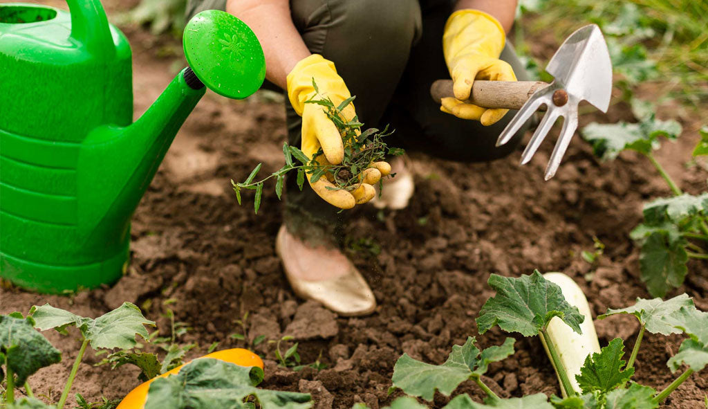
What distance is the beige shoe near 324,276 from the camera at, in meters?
1.51
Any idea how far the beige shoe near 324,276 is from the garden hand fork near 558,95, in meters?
0.51
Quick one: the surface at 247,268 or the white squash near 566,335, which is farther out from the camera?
surface at 247,268
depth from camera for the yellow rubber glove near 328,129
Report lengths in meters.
1.20
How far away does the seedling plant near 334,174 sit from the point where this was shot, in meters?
1.21
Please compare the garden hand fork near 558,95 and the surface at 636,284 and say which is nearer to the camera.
garden hand fork near 558,95
